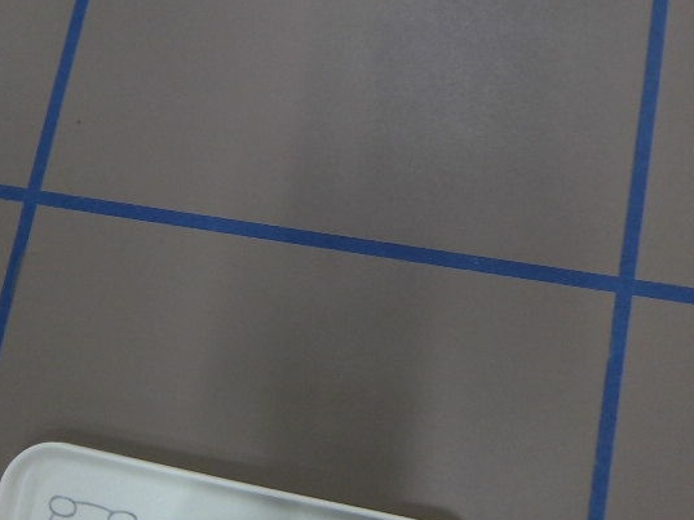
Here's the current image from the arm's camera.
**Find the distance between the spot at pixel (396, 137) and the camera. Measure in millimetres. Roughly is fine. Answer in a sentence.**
In camera coordinates, the spot at pixel (396, 137) has a depth of 402 millimeters.

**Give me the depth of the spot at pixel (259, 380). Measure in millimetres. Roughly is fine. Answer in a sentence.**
From the viewpoint of this photo, the spot at pixel (259, 380) is 398 millimeters away.

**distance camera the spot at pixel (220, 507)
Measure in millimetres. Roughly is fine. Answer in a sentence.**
The range from the camera to the spot at pixel (220, 507) is 389 millimeters.

